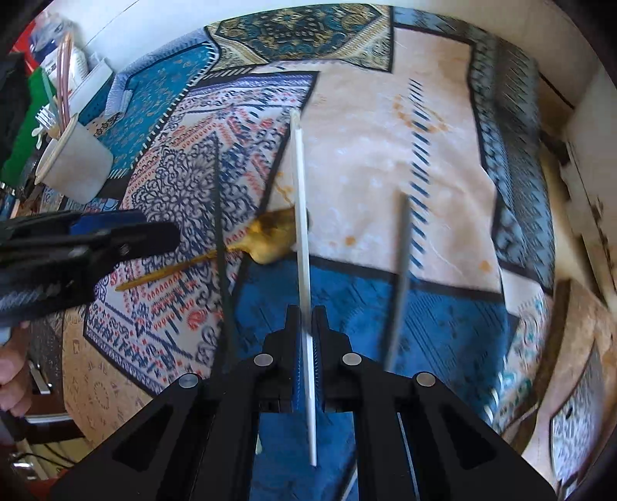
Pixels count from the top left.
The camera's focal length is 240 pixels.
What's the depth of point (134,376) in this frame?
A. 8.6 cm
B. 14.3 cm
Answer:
B.
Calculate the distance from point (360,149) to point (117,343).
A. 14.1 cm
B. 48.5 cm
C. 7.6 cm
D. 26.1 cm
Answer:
D.
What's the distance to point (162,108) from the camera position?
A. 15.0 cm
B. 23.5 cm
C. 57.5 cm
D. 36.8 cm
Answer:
B.
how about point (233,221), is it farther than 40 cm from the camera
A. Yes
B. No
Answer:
B.
